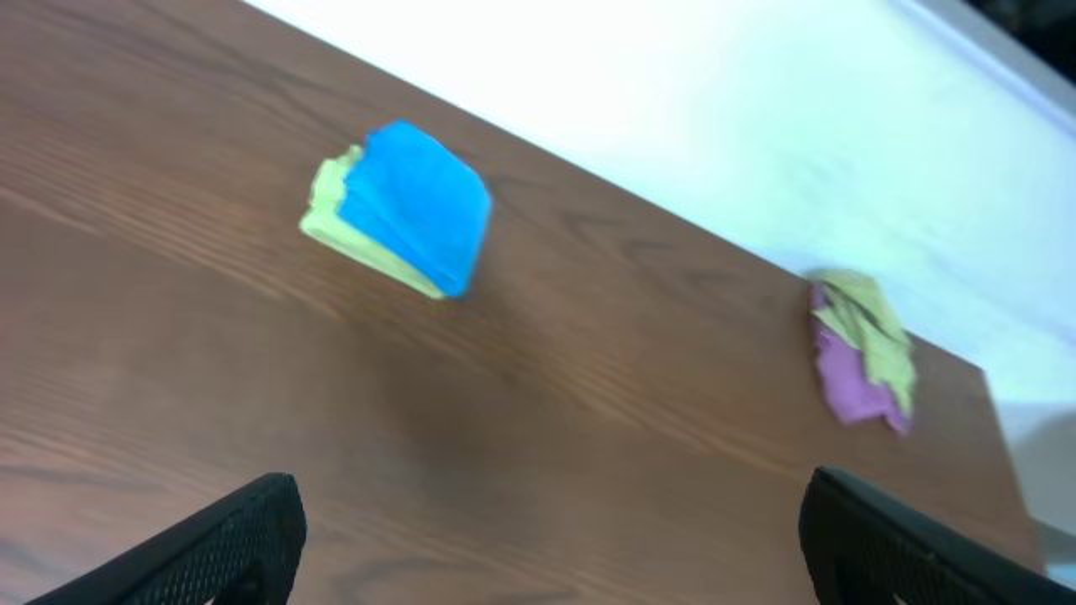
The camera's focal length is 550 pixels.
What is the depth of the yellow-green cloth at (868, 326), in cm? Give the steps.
True span ≈ 21.0 cm
Edge pixels: (823, 271), (914, 382)
Span in the image = sqrt((914 - 823)^2 + (382 - 271)^2) = 144 px
Distance = focal length * true span / span in the image = 550 * 21.0 / 144 = 80.2 cm
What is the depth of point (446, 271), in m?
0.544
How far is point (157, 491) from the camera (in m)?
0.408
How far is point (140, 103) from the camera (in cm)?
53.2
